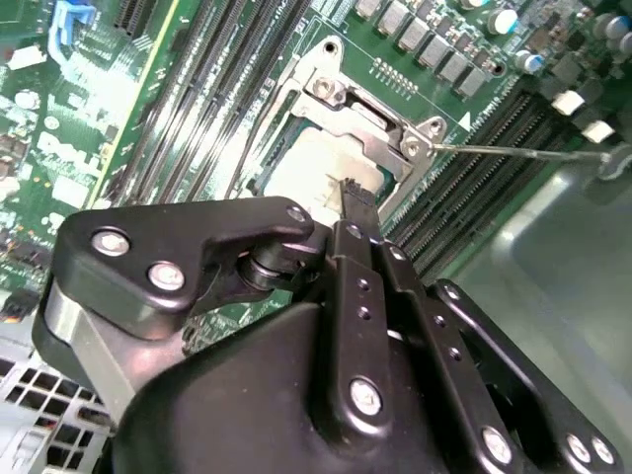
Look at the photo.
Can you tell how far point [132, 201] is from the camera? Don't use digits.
One hundred seventy-seven millimetres.
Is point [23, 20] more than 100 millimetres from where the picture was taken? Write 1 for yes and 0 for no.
1
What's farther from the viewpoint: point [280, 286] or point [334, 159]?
Point [334, 159].
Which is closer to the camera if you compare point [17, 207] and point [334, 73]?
Point [334, 73].
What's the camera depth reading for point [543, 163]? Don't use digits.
One hundred seventy-seven millimetres.
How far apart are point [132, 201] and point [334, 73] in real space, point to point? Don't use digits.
One hundred five millimetres.
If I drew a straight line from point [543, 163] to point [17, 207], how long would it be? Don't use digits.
Two hundred forty-three millimetres.
